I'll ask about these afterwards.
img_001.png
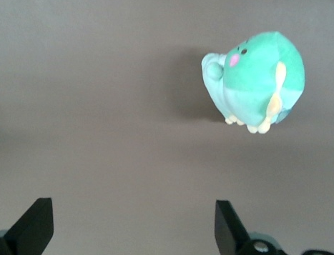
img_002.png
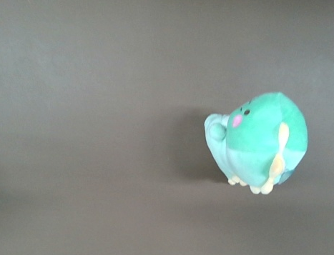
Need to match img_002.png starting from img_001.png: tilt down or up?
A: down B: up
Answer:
B
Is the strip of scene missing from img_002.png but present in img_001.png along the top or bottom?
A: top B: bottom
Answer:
B
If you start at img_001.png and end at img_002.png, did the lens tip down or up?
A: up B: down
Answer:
A
